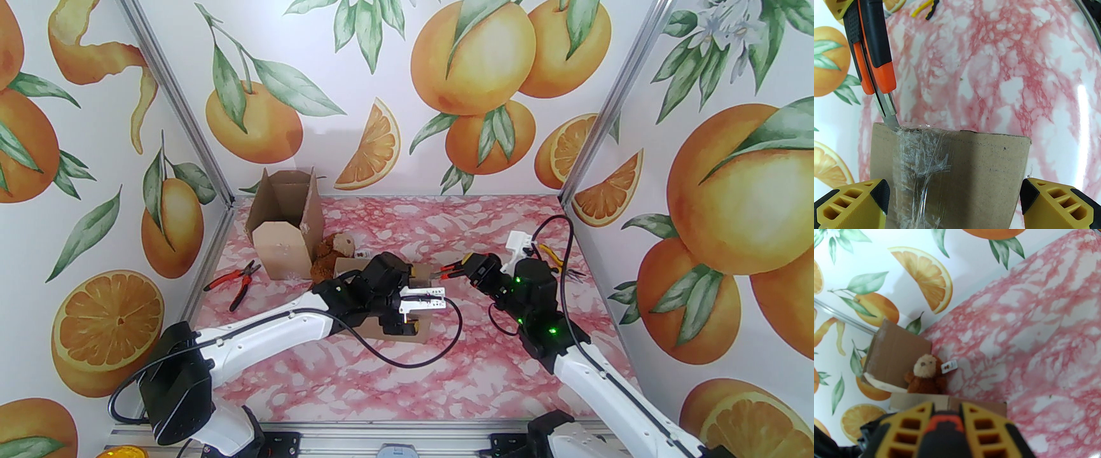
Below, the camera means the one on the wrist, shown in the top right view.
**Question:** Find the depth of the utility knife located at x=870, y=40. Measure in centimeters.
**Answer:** It's about 7.1 centimeters away.

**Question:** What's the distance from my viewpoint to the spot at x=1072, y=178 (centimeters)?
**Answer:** 15.9 centimeters or so.

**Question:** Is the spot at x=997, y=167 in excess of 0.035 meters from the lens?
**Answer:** Yes.

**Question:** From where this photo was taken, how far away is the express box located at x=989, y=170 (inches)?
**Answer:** 3.5 inches, roughly.

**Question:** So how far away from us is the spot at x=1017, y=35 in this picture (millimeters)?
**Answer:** Approximately 236 millimeters.

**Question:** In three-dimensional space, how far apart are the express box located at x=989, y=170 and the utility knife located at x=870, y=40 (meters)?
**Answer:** ~0.108 meters

